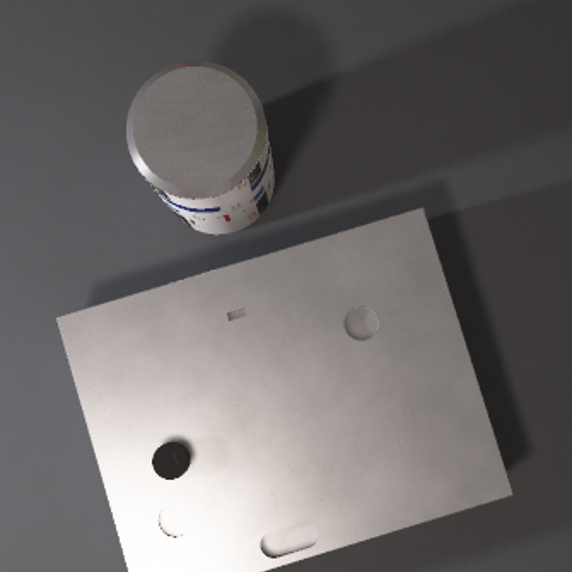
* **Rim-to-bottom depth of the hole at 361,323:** 4 millimetres
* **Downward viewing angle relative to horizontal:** 85°
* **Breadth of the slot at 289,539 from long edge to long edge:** 14 millimetres
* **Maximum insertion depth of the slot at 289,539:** 6 millimetres
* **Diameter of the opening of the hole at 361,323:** 18 millimetres
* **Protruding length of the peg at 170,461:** 8 millimetres
